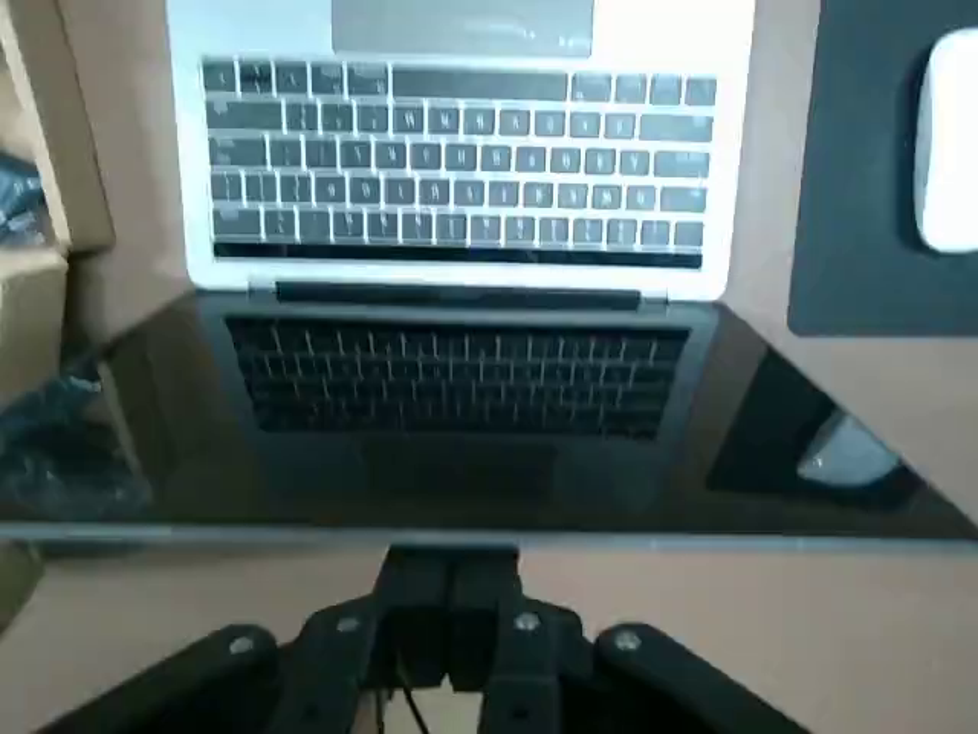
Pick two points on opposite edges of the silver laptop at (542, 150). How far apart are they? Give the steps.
Actual span ~ 30.5 cm
Edge pixels: (179, 150), (738, 150)
Span in the image = 738 - 179 = 559 px
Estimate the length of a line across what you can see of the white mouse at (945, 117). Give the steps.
Actual span ~ 11.1 cm
Edge pixels: (945, 35), (945, 251)
Span in the image = 251 - 35 = 216 px
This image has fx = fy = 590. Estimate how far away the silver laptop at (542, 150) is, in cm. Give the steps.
Distance = focal length * actual span / span in the image = 590 * 30.5 / 559 = 32.2 cm
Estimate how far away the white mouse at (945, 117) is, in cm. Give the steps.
Distance = focal length * actual span / span in the image = 590 * 11.1 / 216 = 30.3 cm
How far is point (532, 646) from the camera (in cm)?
9.5
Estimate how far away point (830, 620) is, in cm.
38.9
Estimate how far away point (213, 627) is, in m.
0.381
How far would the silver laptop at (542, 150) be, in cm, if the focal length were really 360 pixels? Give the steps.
Distance = focal length * actual span / span in the image = 360 * 30.5 / 559 = 19.6 cm
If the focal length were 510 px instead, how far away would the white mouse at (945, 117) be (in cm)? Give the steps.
Distance = focal length * actual span / span in the image = 510 * 11.1 / 216 = 26.2 cm
